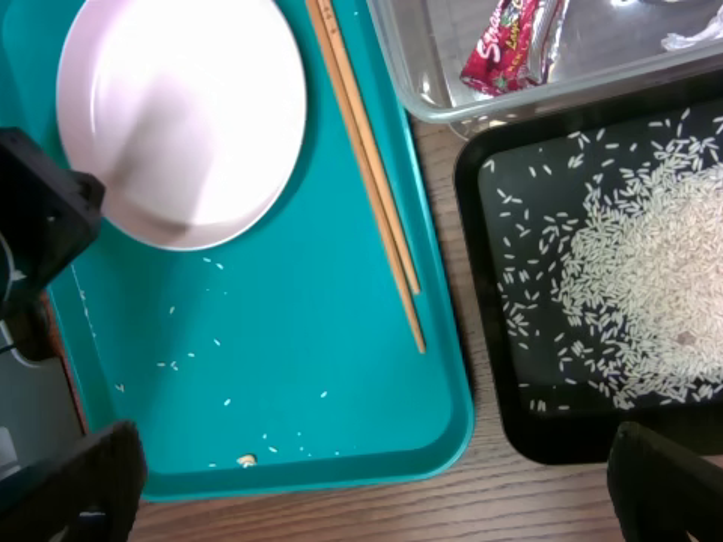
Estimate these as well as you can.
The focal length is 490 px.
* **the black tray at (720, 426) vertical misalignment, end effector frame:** 120 mm down
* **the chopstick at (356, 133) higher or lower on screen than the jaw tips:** higher
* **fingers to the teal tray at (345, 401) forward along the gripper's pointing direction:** 196 mm
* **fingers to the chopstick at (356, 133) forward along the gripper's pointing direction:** 238 mm
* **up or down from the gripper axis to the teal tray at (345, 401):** down
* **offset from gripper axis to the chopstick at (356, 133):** 12 mm to the left, 22 mm up
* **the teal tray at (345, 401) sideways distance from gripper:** 20 mm to the left
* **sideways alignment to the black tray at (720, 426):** 191 mm to the right
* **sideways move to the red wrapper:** 71 mm to the right
